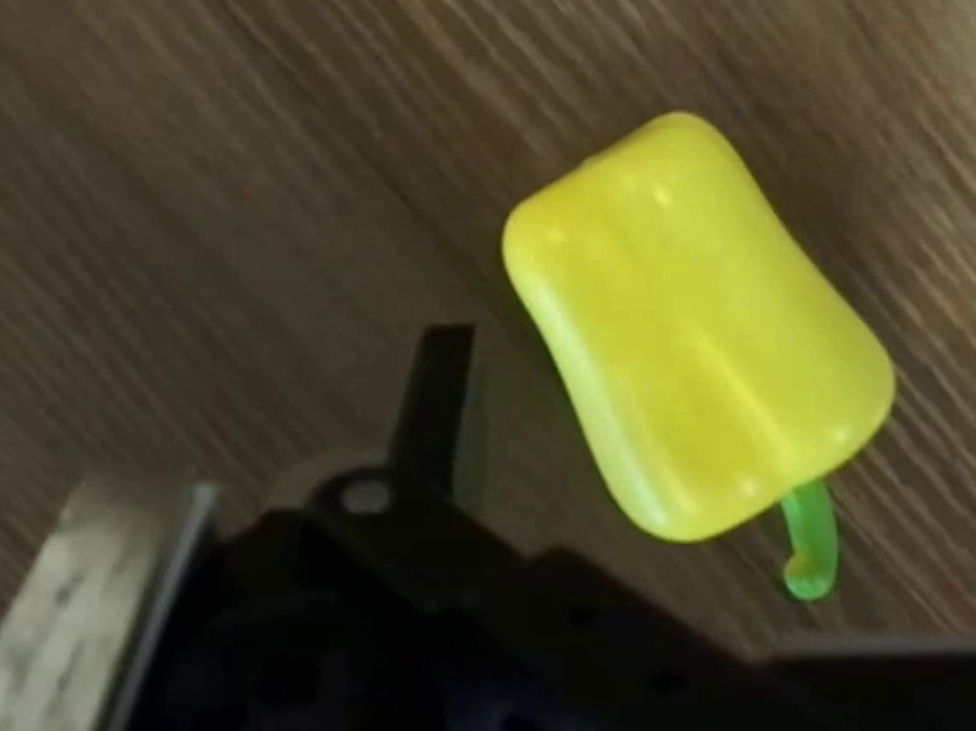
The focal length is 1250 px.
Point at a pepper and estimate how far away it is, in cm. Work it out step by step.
Pixel: (701, 339)
Endpoints: (592, 453), (836, 291)
Apparent size = √((836 − 592)² + (453 − 291)²) = 293 px
True size ≈ 4.3 cm
Depth = focal length × true size / apparent size = 1250 × 4.3 / 293 = 18.3 cm
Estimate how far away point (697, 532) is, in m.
0.180
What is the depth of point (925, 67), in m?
0.205
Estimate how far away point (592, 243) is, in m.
0.177
